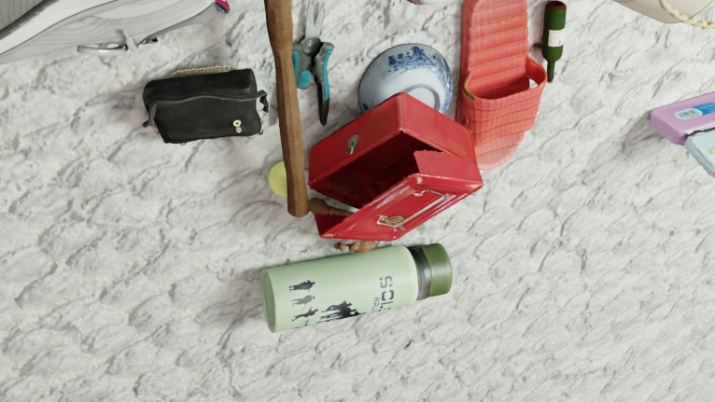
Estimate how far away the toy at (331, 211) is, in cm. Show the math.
Edges: (315, 198), (363, 252)
Real size parallel to the image plane ≈ 8.6 cm
Apparent size = √((363 − 315)² + (252 − 198)²) = 72 px
Focal length ≈ 860 px
Depth = focal length × real size ÷ apparent size = 860 × 8.6 ÷ 72 = 102.7 cm
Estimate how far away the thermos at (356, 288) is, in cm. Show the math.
Edges: (263, 301), (451, 264)
Real size parallel to the image plane ≈ 23.4 cm
Apparent size = √((451 − 263)² + (301 − 264)²) = 192 px
Depth = focal length × real size ÷ apparent size = 860 × 23.4 ÷ 192 = 104.8 cm
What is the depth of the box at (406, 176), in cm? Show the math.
Edges: (316, 225), (469, 132)
Real size parallel to the image plane ≈ 19.5 cm
Apparent size = √((469 − 316)² + (225 − 132)²) = 179 px
Depth = focal length × real size ÷ apparent size = 860 × 19.5 ÷ 179 = 93.7 cm
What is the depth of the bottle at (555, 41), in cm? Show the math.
Edges: (557, 0), (548, 82)
Real size parallel to the image plane ≈ 9.6 cm
Apparent size = √((557 − 548)² + (82 − 0)²) = 82 px
Depth = focal length × real size ÷ apparent size = 860 × 9.6 ÷ 82 = 100.7 cm
